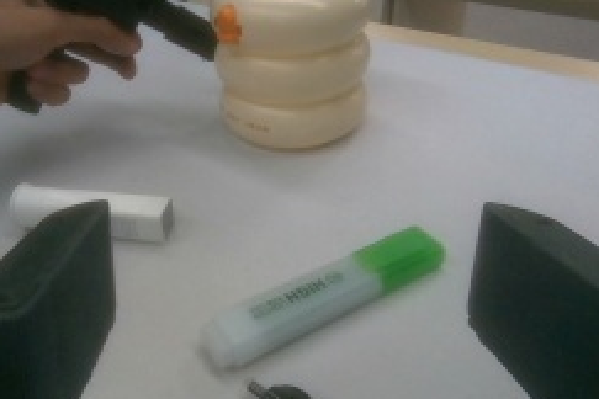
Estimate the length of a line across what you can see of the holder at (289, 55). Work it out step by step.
Actual span: about 9.6 cm
Opposite edges: (215, 56), (368, 56)
Span in the image = 368 - 215 = 153 px
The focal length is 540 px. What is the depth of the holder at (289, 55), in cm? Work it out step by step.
Depth = focal length * actual span / span in the image = 540 * 9.6 / 153 = 33.9 cm
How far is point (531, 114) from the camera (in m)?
0.376
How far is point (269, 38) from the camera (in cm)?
30.8
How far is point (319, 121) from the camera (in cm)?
33.1
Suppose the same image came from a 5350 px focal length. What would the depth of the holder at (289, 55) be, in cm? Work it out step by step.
Depth = focal length * actual span / span in the image = 5350 * 9.6 / 153 = 335.7 cm
